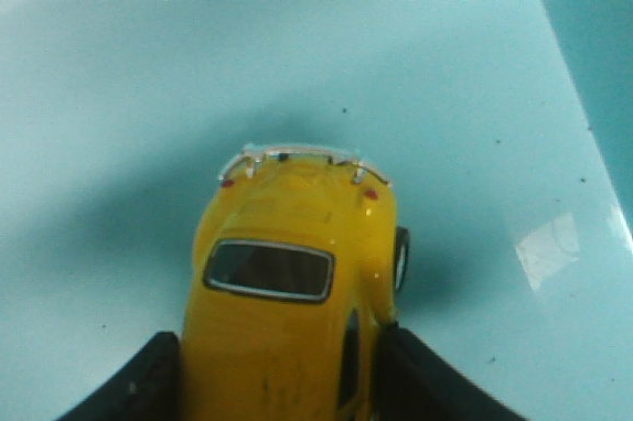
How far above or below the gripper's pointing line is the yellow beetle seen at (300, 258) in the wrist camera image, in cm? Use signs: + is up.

3

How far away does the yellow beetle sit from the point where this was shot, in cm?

10

